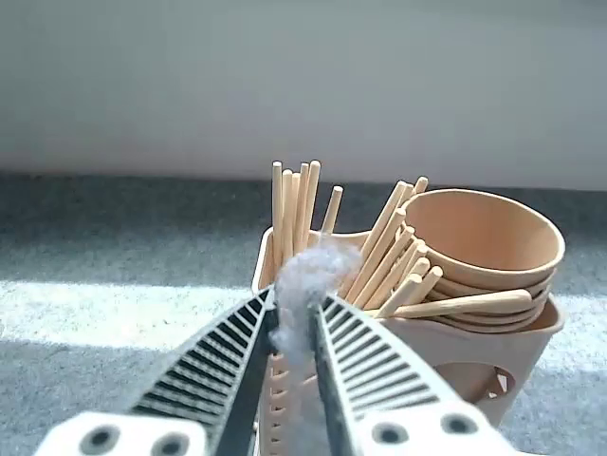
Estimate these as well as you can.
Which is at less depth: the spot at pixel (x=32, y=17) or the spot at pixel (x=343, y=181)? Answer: The spot at pixel (x=32, y=17)
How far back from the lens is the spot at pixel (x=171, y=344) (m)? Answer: Around 0.366 m
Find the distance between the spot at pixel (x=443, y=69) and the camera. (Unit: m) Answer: Around 0.442 m
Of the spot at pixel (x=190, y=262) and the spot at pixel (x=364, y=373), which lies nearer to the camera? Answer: The spot at pixel (x=364, y=373)
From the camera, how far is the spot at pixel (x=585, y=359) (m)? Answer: Around 0.370 m
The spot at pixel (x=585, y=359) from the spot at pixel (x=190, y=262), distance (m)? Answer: Around 0.372 m
